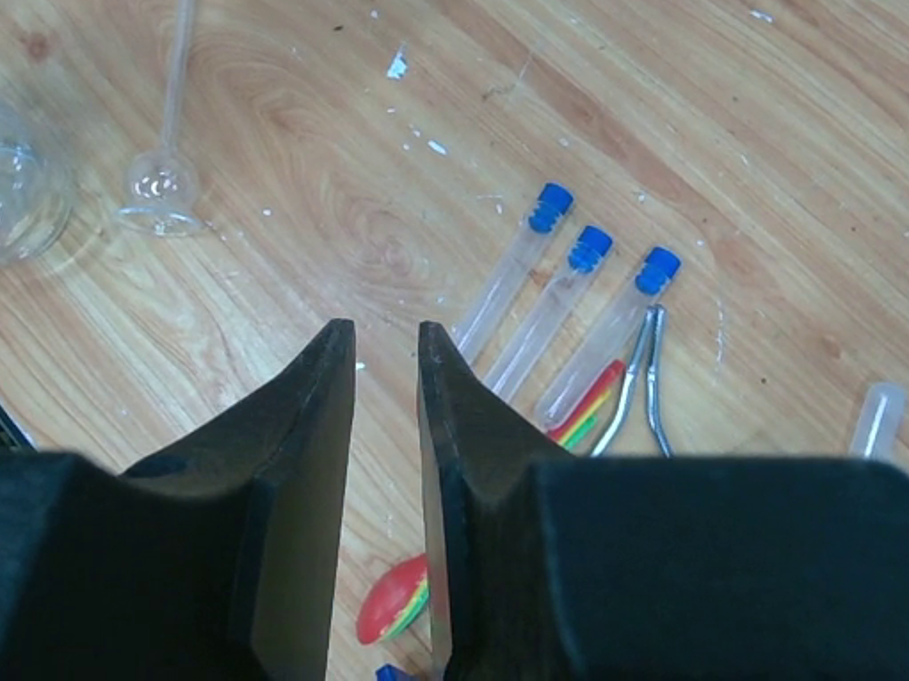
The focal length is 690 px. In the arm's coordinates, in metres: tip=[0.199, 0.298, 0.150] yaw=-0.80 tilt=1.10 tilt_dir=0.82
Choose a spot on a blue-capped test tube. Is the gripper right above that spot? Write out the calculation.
Blue-capped test tube: at (481, 320)
Where the gripper would land: (423, 374)
Offset right in the image ≈ 0.024 m
Offset up in the image ≈ 0.022 m
Image right, in the arm's axes = (cos(yaw), sin(yaw)) = (cos(-0.80), sin(-0.80)) = (0.697, -0.717)
Image up, in the arm's axes = (-sin(yaw), cos(yaw)) = (0.717, 0.697)
Move = offset right × image right + offset up × image up = 0.024 × (0.697, -0.717) + 0.022 × (0.717, 0.697) = (0.033, -0.002) m
Goal = tip + move = (0.199, 0.298) + (0.033, -0.002) = (0.232, 0.296) m
Length of the move = √(0.033² + (-0.002)²) = 0.033 m
Lined up (within 0.02 m)? 0.033 ≥ 0.02, so no
